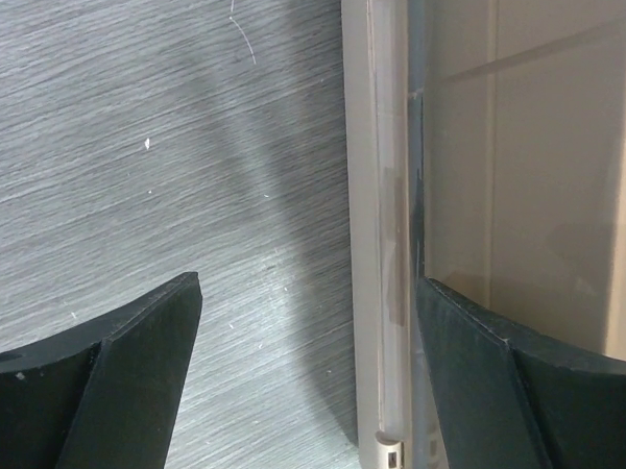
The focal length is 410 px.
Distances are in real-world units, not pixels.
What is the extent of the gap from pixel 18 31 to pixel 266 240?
17.4cm

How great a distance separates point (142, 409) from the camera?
0.099 meters

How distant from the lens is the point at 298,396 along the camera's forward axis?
0.288 m

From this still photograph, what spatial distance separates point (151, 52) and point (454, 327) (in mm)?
217

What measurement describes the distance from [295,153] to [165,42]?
97 mm

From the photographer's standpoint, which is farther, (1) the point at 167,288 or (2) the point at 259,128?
(2) the point at 259,128

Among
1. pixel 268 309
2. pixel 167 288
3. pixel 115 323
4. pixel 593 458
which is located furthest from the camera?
pixel 268 309

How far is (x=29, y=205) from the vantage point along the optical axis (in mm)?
229

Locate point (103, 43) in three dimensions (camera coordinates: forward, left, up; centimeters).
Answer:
(22.3, 11.5, 10.5)

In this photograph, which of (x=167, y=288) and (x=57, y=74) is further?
(x=57, y=74)

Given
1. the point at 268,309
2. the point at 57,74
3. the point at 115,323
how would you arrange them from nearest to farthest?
the point at 115,323 < the point at 57,74 < the point at 268,309

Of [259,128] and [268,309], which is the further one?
[268,309]

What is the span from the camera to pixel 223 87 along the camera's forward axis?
0.790 feet

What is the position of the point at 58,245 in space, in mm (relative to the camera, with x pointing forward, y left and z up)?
(236, 147, -6)

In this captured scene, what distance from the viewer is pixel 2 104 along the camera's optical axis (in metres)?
0.217

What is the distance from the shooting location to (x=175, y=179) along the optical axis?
0.244 m

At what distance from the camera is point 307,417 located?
0.959ft

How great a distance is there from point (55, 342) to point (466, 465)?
10.1cm

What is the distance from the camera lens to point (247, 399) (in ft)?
0.916

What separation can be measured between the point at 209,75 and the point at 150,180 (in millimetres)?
70

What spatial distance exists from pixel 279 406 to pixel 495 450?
221 mm

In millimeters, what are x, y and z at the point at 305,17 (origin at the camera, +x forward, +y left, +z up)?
(244, 5, 130)

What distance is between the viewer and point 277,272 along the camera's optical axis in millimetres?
268
